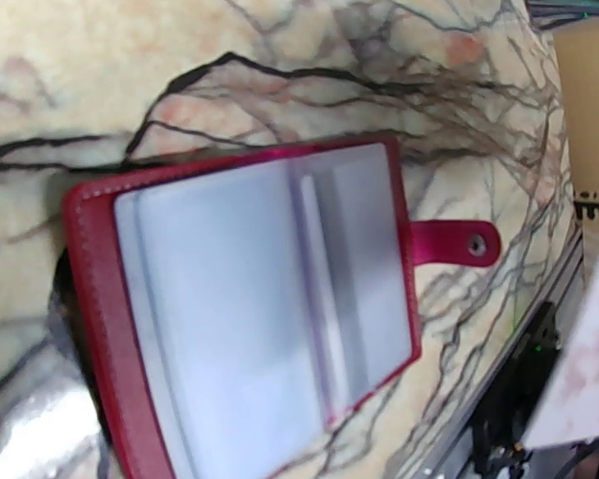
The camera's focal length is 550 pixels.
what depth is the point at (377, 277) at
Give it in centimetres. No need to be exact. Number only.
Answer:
21
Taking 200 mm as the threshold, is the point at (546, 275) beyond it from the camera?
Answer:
yes
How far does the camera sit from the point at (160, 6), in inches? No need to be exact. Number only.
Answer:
6
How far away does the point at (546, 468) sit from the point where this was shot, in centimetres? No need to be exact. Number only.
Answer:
51
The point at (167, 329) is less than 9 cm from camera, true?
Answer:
no
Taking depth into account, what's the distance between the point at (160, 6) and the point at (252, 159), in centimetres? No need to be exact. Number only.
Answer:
5
